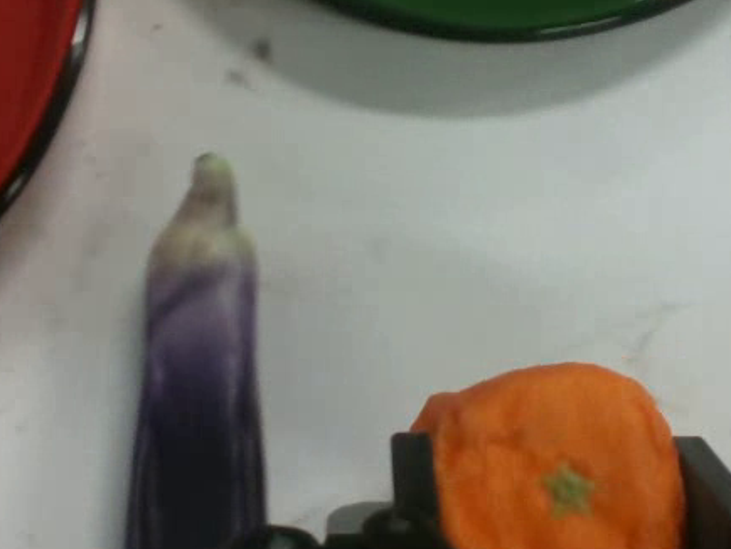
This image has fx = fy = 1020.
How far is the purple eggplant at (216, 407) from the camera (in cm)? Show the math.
Actual size: about 3.0 cm
Edge pixels: (141, 402), (259, 411)
Apparent size = sqrt((259 - 141)^2 + (411 - 402)^2) = 118 px
Depth = focal length * actual size / apparent size = 1020 * 3.0 / 118 = 25.9 cm
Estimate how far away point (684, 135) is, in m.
0.30
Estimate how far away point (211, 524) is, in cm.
25.2
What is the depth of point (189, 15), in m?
0.31
